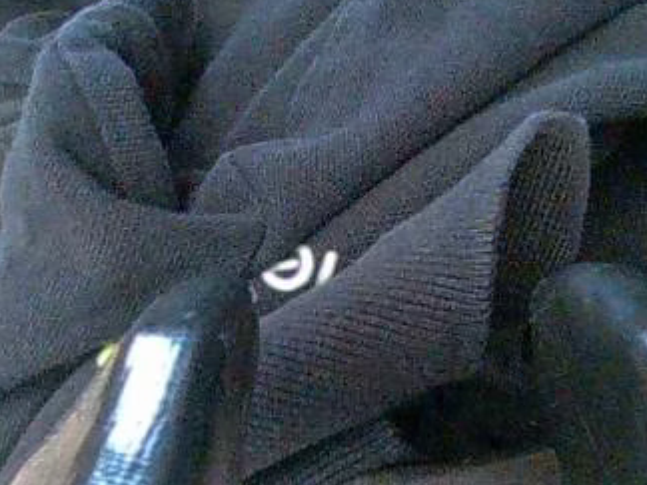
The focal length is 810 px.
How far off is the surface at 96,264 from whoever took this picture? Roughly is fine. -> 14 centimeters.
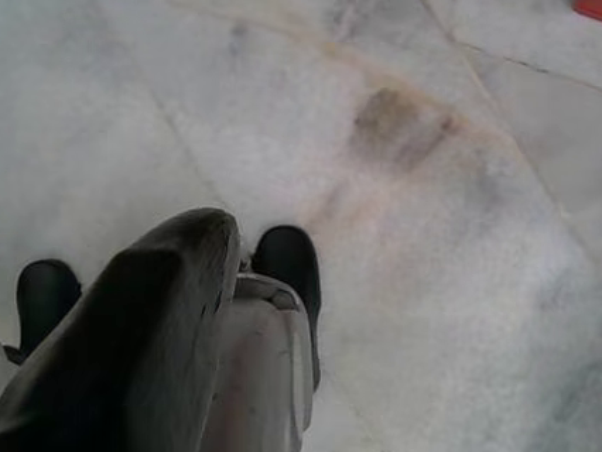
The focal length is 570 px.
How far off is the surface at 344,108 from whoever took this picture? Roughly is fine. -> 64 centimeters.
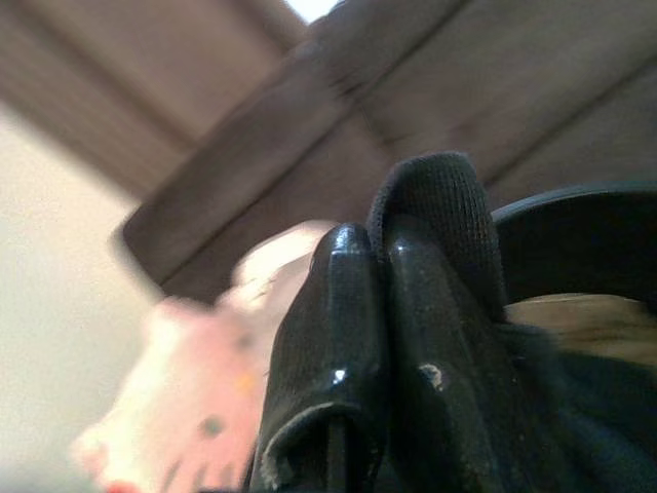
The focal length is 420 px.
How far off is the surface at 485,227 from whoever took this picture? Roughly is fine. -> 9 centimeters.
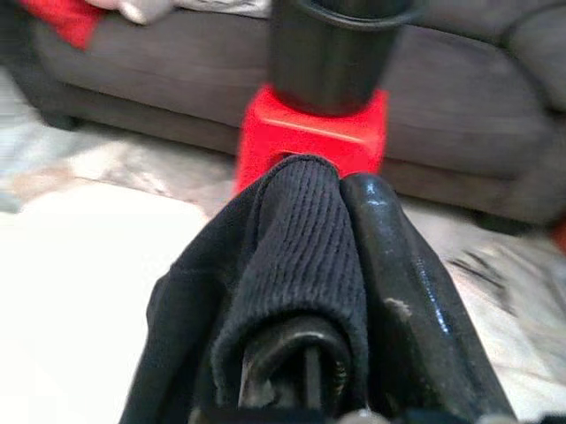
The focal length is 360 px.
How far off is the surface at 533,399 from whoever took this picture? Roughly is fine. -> 80 centimeters.
